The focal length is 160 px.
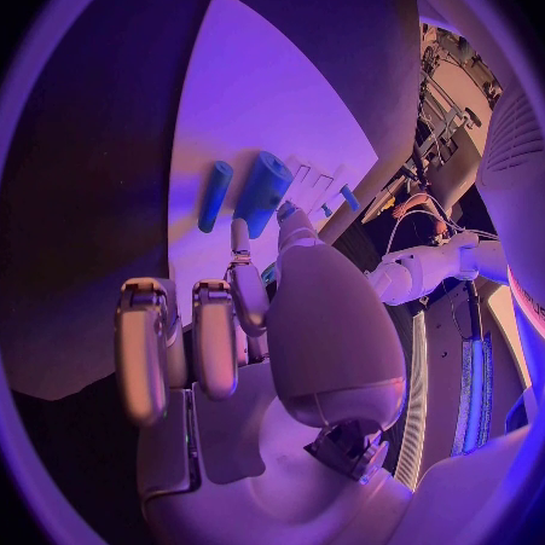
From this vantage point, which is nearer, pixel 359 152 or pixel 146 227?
pixel 146 227

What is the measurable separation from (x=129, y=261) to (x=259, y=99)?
5.67 inches

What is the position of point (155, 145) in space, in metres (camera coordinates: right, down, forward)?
(-0.067, -0.058, 0.068)

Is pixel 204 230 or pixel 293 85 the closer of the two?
pixel 293 85

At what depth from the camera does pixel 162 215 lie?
10.6 cm

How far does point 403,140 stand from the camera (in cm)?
29.7

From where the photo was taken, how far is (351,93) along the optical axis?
0.367 ft

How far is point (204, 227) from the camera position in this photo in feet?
0.40

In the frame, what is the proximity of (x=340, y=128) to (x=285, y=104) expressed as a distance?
0.292 feet

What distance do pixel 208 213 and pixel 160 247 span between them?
0.06m

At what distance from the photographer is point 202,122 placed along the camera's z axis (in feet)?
0.24

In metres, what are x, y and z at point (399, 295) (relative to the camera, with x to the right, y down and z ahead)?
(0.307, 0.047, 0.323)

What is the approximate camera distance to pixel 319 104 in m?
0.11

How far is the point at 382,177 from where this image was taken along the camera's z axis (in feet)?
1.41

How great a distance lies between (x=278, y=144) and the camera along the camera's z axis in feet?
0.40

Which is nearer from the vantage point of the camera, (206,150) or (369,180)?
(206,150)

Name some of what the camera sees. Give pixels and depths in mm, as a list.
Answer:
- slimmer blue peg (215, 193): 105 mm

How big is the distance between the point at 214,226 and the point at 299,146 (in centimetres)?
10.3
